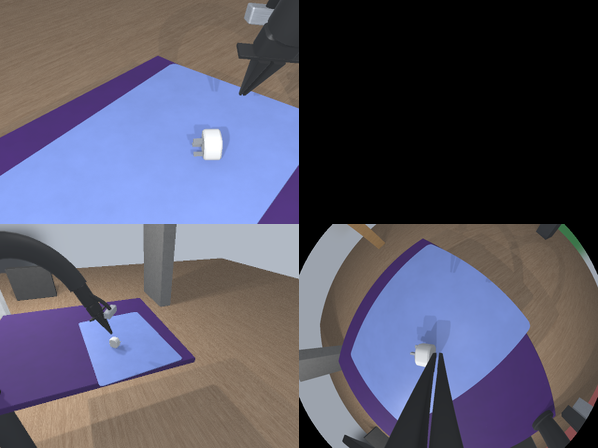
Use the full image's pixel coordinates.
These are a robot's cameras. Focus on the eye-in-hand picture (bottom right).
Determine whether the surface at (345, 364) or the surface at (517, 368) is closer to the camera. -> Going with the surface at (517, 368).
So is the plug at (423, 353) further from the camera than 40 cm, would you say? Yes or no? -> no
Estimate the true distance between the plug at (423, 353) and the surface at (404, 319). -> About 10.4 cm, straight-line.
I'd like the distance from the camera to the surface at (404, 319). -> Somewhere near 21.6 cm.
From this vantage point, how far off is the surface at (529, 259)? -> Somewhere near 64.6 cm.
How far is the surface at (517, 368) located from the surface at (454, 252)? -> ~113.0 cm
